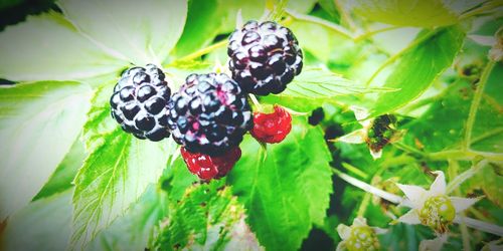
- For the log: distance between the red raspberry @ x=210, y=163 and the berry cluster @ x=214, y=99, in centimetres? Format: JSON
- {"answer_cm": 1.5}
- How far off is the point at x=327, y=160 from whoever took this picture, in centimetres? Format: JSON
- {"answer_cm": 11.5}
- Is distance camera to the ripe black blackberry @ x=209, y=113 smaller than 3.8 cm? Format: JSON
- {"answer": false}
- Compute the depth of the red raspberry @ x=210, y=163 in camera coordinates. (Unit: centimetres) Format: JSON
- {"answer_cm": 10.1}
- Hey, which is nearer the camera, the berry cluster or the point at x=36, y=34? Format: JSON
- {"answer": "berry cluster"}
